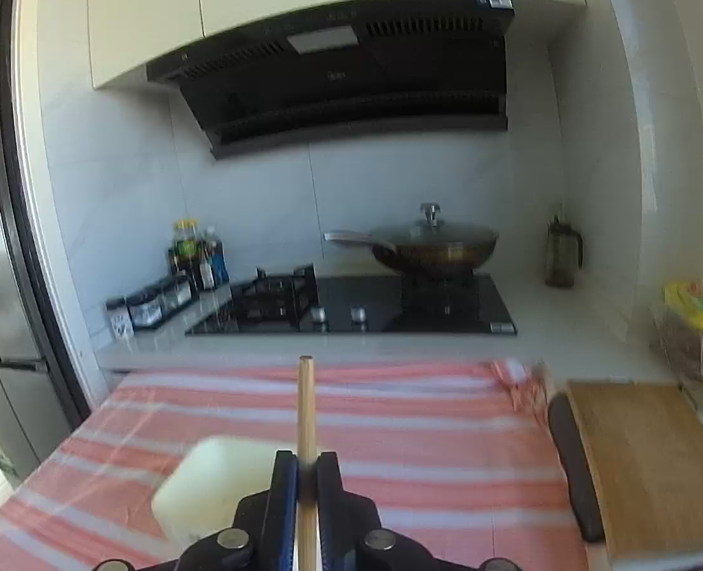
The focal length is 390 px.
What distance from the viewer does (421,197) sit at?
3.828 feet

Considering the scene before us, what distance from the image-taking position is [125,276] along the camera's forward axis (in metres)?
0.99

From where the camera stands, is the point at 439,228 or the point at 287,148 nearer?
the point at 439,228

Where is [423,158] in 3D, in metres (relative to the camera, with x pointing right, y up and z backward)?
(0.220, 0.389, -1.132)

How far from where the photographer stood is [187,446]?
0.55 meters

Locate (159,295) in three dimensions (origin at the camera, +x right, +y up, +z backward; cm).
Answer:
(-53.7, -1.4, -100.7)

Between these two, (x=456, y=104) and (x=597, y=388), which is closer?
(x=597, y=388)

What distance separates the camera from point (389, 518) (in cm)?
39.9

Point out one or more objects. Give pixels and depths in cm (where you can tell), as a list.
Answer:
- cream utensil holder (209, 484): 35.5 cm
- wooden cutting board (654, 458)
- lidded wok (436, 249): 80.5 cm
- wooden chopstick (305, 401)

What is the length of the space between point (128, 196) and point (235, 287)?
447 millimetres

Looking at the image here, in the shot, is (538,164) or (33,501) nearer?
(33,501)

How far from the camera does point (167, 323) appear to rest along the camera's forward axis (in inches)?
38.93

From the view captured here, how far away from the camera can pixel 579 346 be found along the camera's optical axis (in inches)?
26.25

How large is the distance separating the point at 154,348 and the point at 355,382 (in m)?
0.49

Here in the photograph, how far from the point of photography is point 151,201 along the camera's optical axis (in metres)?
1.13

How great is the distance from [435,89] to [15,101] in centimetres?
104.7

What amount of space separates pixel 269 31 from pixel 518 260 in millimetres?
937

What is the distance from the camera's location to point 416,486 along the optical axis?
44.6 cm
